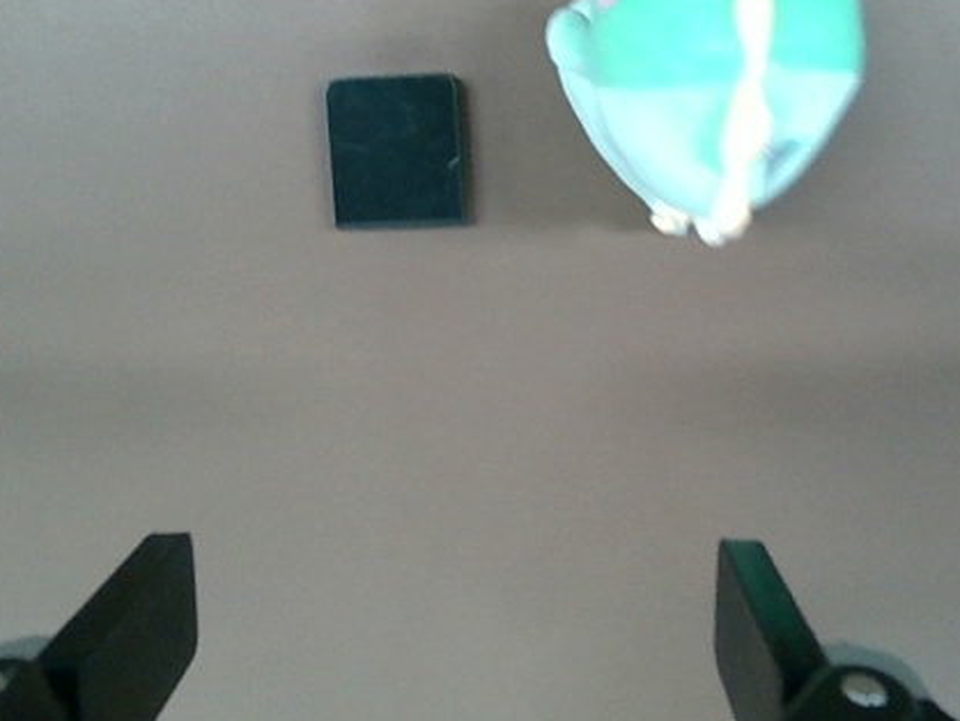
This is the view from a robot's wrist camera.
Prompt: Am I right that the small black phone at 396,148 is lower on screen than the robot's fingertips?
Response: No.

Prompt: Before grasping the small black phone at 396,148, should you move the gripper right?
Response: No.

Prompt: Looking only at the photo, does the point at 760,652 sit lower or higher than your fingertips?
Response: Lower.

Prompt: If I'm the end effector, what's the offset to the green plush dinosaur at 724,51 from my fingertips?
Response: Right by 3.3 in; up by 4.2 in; forward by 6.3 in.

